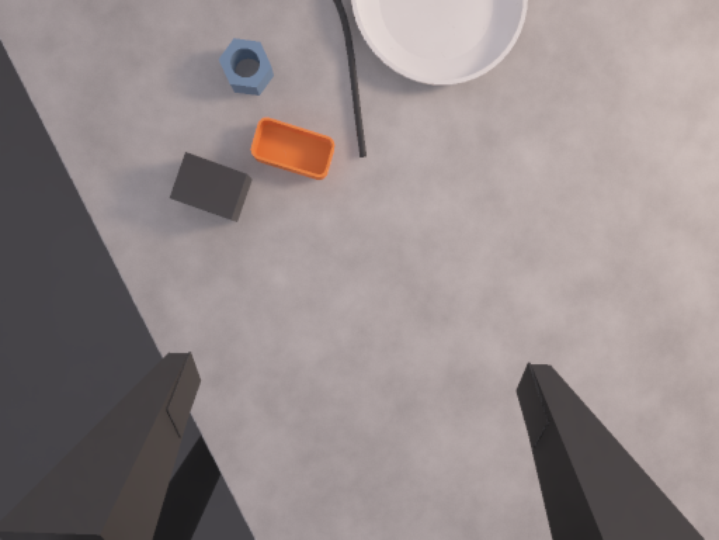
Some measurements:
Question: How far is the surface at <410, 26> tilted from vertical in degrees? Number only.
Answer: 90

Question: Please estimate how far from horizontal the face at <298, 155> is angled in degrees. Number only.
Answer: 0

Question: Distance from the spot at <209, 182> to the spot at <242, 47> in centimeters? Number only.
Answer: 11.8

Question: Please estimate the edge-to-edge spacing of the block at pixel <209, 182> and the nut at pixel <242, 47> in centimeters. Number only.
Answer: 6.7

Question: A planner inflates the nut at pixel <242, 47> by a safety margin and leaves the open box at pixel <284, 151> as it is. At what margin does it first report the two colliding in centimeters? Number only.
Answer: 2.5

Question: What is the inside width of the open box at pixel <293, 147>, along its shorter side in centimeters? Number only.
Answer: 3.2

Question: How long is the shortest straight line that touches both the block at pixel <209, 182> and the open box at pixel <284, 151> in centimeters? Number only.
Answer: 1.7

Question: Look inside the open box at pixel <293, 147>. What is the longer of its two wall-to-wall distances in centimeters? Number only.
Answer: 6.4

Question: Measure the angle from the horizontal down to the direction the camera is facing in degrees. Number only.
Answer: 85

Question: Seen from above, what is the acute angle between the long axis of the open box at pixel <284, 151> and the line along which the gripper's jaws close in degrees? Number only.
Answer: 14

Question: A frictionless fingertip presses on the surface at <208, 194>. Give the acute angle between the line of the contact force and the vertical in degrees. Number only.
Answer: 0

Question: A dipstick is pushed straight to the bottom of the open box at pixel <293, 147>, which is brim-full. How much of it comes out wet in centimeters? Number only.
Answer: 1.4

